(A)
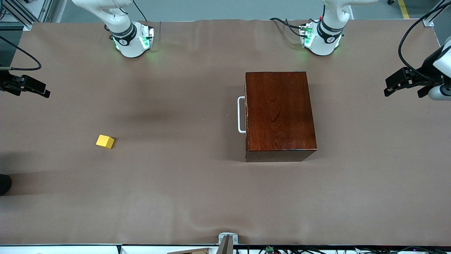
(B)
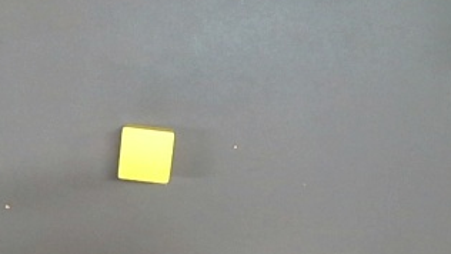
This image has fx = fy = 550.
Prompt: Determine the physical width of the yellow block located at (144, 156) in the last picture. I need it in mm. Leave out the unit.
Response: 53

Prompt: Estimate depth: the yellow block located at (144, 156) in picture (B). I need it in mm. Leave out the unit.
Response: 520

